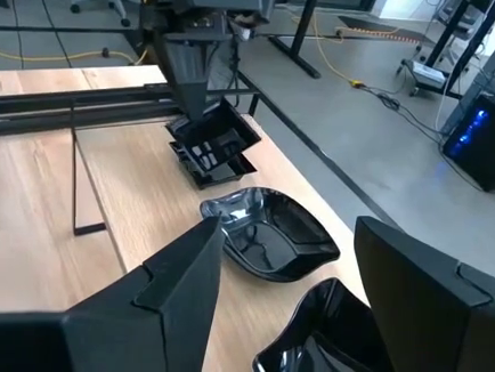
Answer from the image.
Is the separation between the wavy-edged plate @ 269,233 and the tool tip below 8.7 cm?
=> No
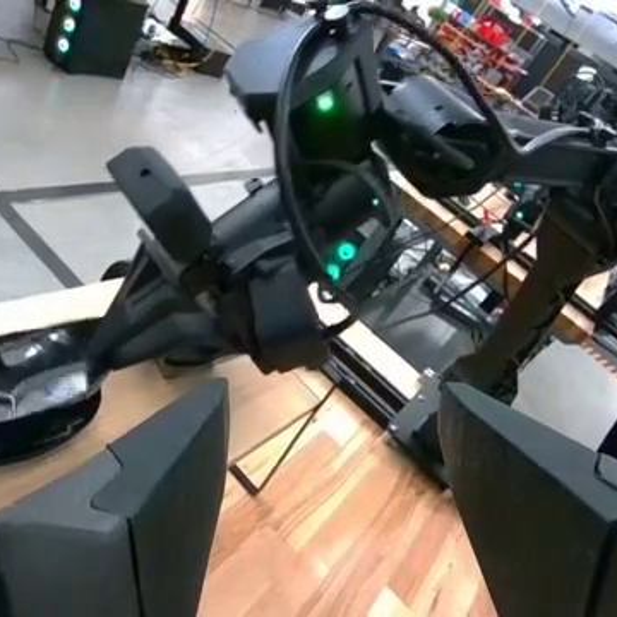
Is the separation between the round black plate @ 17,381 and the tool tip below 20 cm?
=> No
